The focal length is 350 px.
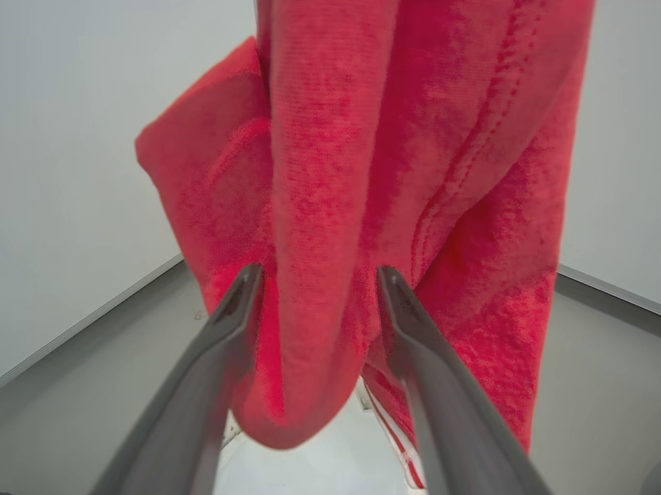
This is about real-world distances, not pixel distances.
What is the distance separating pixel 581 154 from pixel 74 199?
0.706 meters

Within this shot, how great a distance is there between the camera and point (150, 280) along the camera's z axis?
2.007 ft

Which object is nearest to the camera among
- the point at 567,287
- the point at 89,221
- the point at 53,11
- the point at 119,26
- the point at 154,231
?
the point at 53,11

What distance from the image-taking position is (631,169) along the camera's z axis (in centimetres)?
48.6

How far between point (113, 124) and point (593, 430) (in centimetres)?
78.6

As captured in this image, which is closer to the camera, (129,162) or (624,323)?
(129,162)

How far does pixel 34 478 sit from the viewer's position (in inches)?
16.81

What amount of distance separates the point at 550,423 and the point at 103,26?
0.785 metres

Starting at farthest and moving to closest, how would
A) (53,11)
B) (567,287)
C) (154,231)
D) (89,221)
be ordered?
(567,287) → (154,231) → (89,221) → (53,11)

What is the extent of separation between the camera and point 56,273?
0.472m

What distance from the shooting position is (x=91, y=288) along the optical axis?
0.525 meters

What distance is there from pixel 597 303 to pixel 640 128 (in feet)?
1.125

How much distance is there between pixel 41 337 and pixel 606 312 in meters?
0.943

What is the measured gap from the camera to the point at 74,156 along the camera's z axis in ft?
1.402

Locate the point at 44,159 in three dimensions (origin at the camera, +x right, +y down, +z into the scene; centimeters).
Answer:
(-35.2, -10.8, 40.1)

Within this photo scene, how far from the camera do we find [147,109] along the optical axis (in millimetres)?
481

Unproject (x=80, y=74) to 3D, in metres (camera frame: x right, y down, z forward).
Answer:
(-0.301, -0.210, 0.395)

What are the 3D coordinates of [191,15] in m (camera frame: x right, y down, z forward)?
(-0.197, -0.330, 0.477)

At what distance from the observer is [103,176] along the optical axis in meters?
0.470

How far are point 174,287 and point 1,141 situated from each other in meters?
0.383

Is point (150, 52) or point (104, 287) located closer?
point (150, 52)

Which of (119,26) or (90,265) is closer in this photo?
(119,26)

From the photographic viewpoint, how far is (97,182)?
466mm
